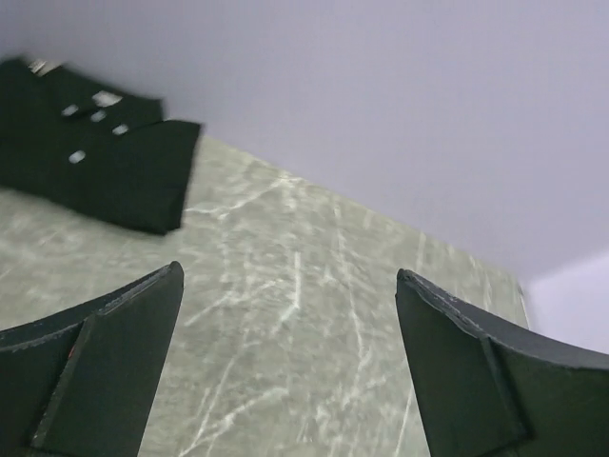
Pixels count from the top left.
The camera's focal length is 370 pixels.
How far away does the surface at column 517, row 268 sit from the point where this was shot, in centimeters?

95.5cm

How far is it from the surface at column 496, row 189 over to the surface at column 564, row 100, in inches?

8.2in

